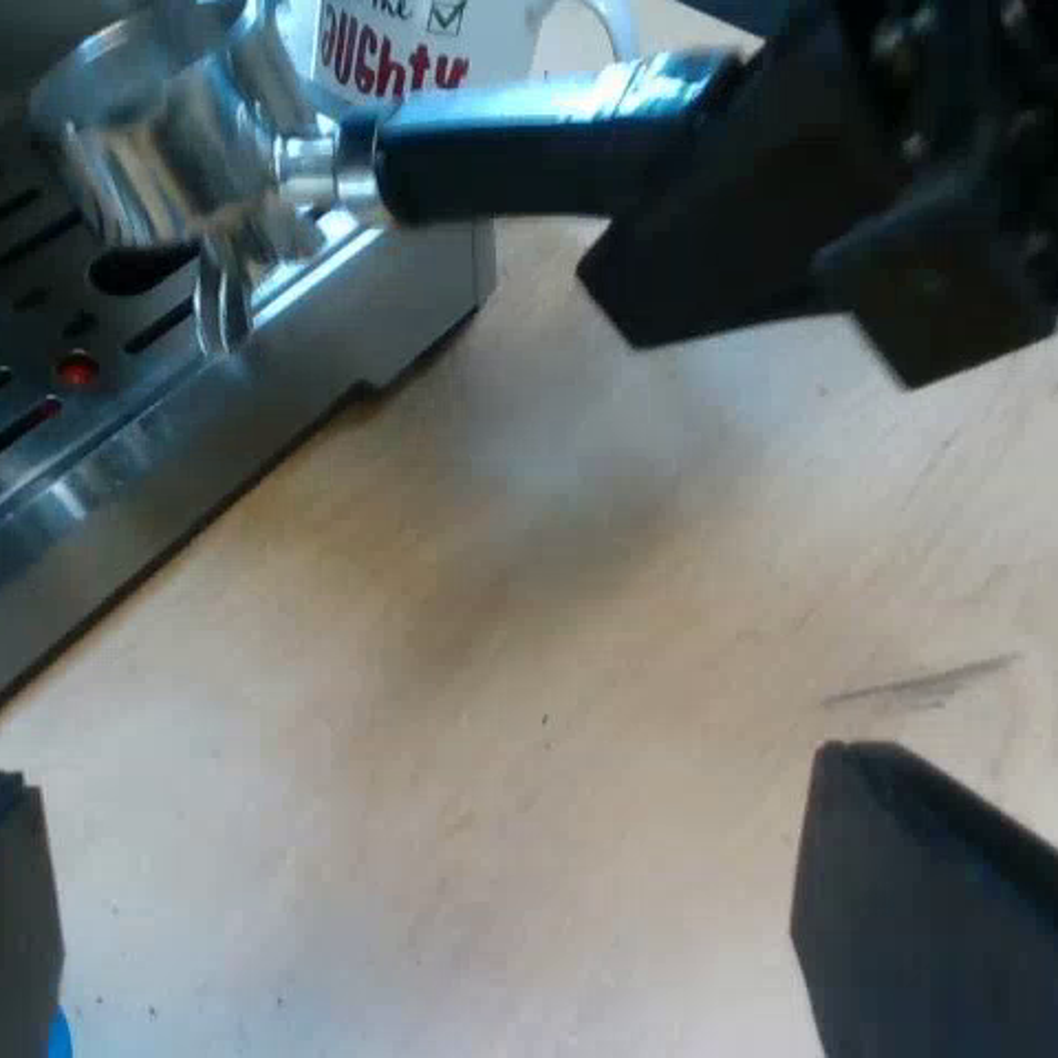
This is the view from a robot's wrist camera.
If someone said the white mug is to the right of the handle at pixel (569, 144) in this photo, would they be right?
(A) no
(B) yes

(A) no

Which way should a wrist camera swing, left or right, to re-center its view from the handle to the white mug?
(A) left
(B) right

(A) left

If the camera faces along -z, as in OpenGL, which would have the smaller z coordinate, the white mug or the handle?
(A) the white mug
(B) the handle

(A) the white mug

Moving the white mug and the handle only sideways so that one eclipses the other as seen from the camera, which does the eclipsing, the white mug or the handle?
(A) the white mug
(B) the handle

(B) the handle

